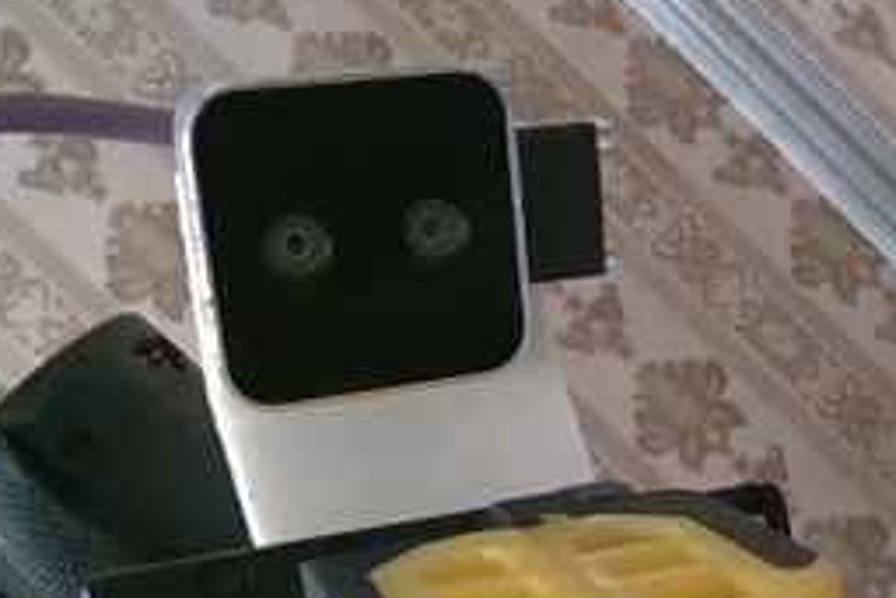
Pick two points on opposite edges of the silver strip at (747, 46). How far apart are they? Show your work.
Real size ≈ 4.8 cm
Edges: (716, 78), (775, 18)
Size in pixels = √((775 − 716)² + (78 − 18)²) = 84 px
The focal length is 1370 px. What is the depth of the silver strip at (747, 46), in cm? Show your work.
Depth = focal length × real size ÷ size in pixels = 1370 × 4.8 ÷ 84 = 78.3 cm
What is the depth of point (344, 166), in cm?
17.7
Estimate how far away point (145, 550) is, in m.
0.237
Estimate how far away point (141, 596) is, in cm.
16.8
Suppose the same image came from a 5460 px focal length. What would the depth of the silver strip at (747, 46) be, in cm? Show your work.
Depth = focal length × real size ÷ size in pixels = 5460 × 4.8 ÷ 84 = 312.0 cm
